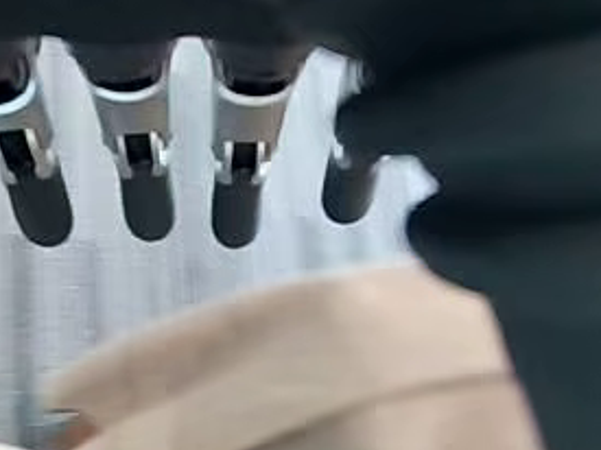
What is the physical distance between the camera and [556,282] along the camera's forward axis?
0.067 meters

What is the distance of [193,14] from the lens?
0.291 feet

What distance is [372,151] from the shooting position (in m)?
0.076

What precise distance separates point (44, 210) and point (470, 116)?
0.122m

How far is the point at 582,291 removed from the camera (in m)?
0.065

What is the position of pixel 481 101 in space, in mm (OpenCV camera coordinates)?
(15, -11, 64)

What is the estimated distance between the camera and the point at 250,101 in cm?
14.8

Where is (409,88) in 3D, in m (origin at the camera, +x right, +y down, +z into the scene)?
(0.010, -0.013, 0.069)

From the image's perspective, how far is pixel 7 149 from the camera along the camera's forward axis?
0.451 feet

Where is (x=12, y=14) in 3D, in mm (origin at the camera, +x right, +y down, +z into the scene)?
(-38, -28, 86)

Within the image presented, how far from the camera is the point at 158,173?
0.572ft

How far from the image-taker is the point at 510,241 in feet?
0.227

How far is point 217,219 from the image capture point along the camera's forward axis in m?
0.195
